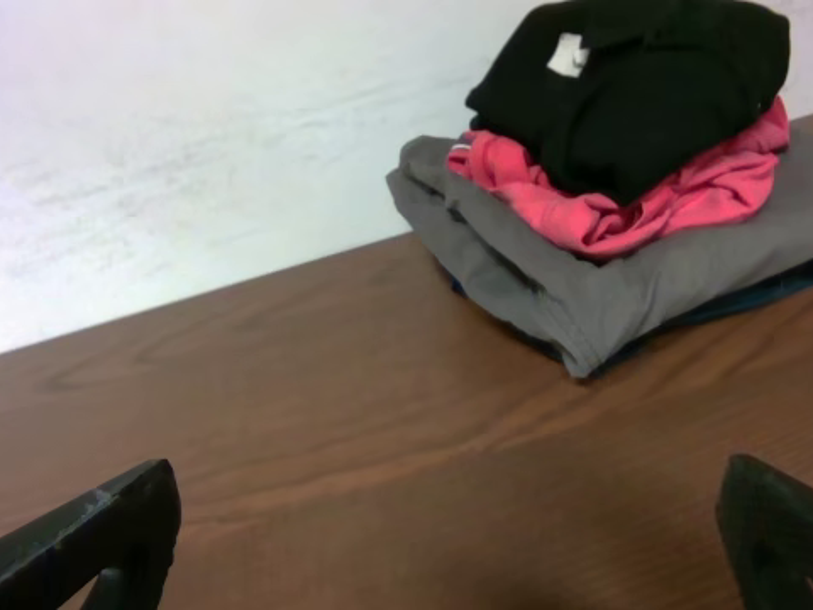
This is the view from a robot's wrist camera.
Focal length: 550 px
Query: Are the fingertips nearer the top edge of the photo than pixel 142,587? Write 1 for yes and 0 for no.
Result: 1
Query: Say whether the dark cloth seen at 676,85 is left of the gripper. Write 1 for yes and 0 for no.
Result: 0
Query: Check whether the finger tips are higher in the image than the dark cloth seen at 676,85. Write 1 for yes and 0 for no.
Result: 0
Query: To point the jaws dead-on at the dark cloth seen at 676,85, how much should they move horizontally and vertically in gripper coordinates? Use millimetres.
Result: right 136, then up 54
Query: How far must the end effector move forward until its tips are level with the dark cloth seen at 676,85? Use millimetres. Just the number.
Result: 277
